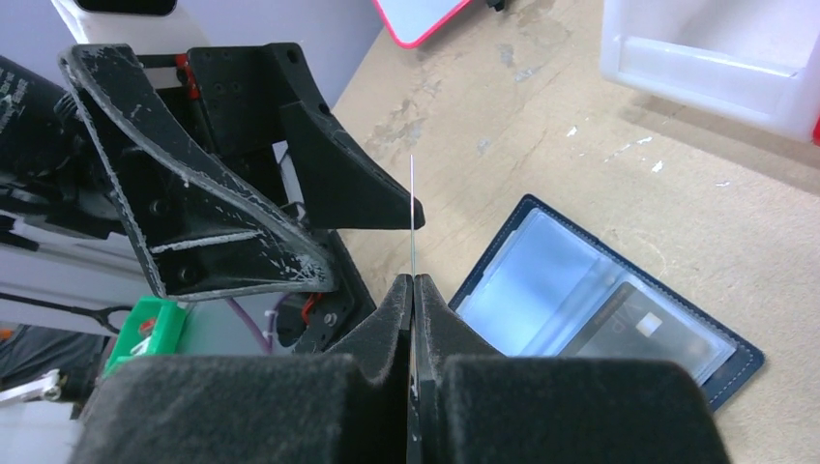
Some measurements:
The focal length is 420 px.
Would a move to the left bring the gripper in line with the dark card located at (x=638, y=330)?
no
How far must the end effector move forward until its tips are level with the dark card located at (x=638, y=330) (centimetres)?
1.8 cm
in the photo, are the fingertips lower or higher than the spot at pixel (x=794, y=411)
higher
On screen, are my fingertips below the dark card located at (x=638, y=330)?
no
